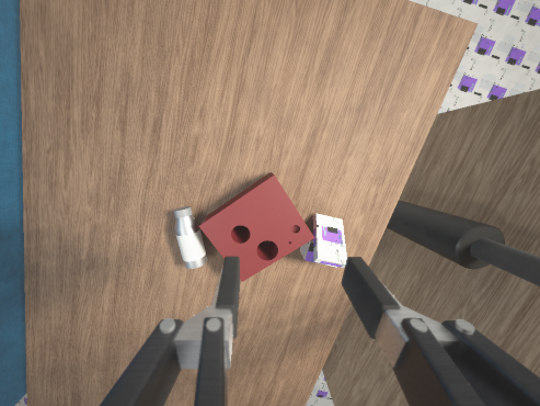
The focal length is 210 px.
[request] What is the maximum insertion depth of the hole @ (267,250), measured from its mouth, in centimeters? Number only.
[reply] 6.1
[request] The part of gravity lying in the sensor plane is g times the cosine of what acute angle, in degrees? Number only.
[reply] 78
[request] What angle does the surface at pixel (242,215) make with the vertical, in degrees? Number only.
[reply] 90
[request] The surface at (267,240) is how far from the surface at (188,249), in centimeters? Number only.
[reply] 14.7
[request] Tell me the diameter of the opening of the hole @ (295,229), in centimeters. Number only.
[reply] 1.4
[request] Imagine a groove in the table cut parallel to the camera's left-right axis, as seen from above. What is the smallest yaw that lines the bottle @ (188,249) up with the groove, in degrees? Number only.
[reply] 82
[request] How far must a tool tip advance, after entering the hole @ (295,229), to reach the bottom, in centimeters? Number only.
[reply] 0.8
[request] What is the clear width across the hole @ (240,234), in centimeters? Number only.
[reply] 3.1
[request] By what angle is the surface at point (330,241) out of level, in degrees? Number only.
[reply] 50
